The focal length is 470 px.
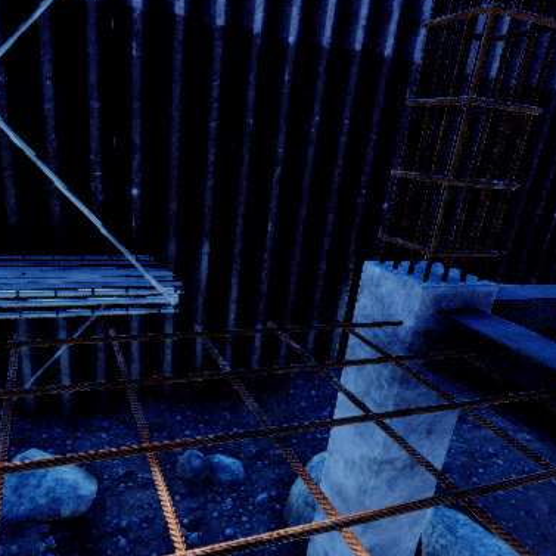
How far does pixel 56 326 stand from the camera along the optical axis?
6.30 metres

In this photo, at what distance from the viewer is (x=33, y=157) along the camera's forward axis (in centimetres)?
422

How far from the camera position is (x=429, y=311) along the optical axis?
2938 millimetres

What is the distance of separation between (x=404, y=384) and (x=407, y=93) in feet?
19.0

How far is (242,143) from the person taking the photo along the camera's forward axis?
6.76 meters

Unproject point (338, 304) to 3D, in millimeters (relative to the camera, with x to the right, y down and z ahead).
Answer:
(1012, 513, 8214)

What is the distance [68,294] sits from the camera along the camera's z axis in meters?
4.68

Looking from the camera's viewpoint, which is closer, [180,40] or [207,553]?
[207,553]

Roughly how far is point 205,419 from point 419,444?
454 centimetres

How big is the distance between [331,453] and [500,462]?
16.2 feet

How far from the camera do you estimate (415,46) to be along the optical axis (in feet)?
24.5

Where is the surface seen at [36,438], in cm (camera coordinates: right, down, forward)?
(-337, 224, 607)

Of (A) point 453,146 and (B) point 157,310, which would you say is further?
(A) point 453,146

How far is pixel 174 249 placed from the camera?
6720 mm

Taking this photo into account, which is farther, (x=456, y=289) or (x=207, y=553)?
(x=456, y=289)

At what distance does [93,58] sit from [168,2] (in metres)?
1.12

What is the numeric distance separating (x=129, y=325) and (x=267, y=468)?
2880 mm

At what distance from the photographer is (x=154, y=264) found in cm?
625

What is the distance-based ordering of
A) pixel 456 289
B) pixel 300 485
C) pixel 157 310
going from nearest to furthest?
pixel 456 289 < pixel 157 310 < pixel 300 485

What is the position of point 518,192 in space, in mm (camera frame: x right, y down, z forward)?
(4333, -1458, 9263)

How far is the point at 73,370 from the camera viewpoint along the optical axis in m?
6.59

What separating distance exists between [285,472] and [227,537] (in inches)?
55.8

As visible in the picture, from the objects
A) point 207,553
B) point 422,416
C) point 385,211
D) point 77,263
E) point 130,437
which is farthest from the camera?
point 385,211
